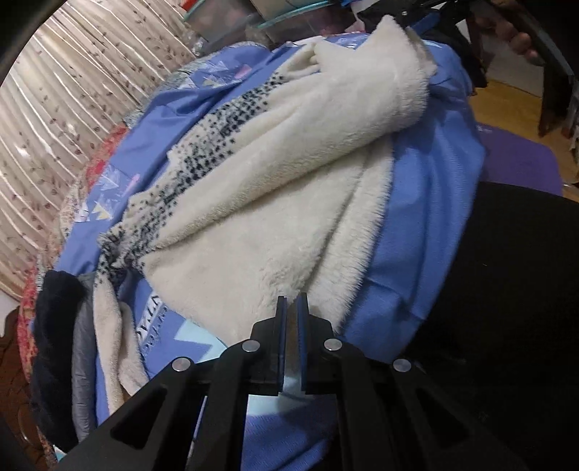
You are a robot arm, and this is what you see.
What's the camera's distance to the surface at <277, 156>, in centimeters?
Somewhere near 18.5 centimeters.

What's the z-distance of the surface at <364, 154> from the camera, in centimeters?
That's 17.9 centimeters.

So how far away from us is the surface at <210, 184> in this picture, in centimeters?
Close to 23.5 centimeters.

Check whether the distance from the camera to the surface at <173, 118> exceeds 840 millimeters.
no

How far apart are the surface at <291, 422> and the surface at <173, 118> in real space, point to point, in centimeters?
75.6 centimeters or so.

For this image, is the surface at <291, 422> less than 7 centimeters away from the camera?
no

